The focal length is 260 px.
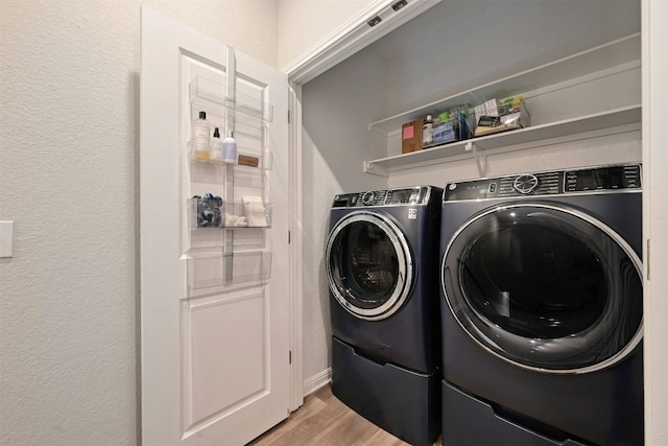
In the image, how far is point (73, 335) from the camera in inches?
40.0

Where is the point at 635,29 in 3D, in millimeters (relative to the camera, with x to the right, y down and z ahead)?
(1660, -1065, 1448)

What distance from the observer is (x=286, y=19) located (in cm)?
157

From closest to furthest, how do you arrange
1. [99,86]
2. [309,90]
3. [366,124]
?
1. [99,86]
2. [309,90]
3. [366,124]

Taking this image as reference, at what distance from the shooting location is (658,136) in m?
0.49

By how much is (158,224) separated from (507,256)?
59.0 inches

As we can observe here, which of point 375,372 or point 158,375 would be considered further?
point 375,372

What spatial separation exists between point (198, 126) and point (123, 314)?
2.88ft

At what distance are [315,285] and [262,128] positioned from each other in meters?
1.07

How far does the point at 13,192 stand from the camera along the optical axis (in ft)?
2.99

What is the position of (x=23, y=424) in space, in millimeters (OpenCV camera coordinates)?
(-1094, 710, 925)

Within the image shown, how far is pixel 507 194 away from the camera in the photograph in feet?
3.64

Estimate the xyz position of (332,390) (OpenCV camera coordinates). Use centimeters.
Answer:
(-1, 114, 179)

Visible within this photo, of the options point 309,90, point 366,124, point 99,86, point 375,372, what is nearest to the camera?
point 99,86

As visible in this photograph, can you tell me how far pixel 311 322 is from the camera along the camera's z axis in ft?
5.97

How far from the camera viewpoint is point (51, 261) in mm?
977

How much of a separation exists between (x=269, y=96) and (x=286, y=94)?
0.13m

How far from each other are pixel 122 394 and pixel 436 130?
2328mm

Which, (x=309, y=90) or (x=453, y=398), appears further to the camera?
(x=309, y=90)

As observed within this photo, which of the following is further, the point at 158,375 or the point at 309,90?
the point at 309,90

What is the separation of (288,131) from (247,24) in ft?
2.04

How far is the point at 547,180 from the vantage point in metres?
1.03

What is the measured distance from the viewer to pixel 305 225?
5.88 feet
